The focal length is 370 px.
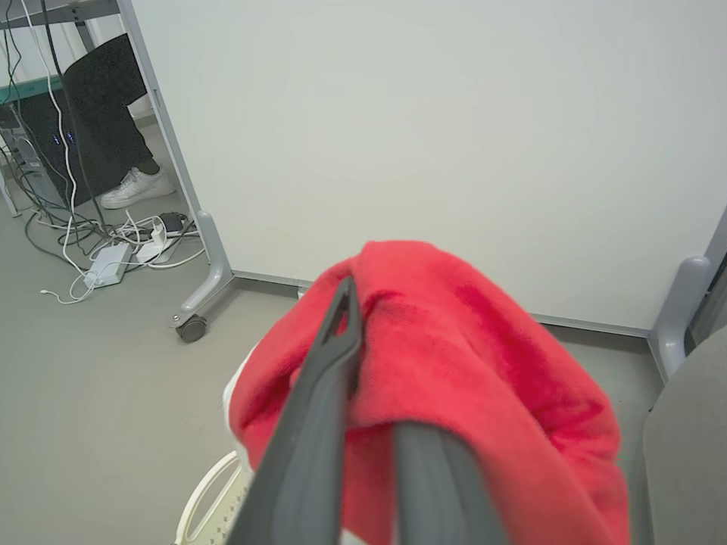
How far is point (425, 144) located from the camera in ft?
1.979

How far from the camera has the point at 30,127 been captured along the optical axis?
1330 mm

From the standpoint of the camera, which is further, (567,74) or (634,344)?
(634,344)

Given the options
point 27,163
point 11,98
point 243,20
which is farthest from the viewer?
point 27,163

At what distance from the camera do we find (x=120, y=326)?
932 millimetres

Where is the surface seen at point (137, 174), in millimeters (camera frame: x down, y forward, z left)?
(-442, 1664, 1021)

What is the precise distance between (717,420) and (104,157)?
1918 millimetres

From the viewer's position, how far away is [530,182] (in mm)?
579

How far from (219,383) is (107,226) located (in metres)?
1.023

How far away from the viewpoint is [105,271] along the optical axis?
1113 millimetres

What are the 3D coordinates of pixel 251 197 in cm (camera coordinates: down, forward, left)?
(-16.0, 79.5, 24.2)

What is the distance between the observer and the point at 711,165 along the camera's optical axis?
479 mm

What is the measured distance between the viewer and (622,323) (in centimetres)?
66.5

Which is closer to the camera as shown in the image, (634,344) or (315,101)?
(315,101)

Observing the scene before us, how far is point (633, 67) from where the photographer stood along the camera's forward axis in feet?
1.485

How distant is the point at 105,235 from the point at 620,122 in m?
1.534

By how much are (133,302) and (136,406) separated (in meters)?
0.384

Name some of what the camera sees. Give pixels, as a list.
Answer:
- cloth [466, 341]
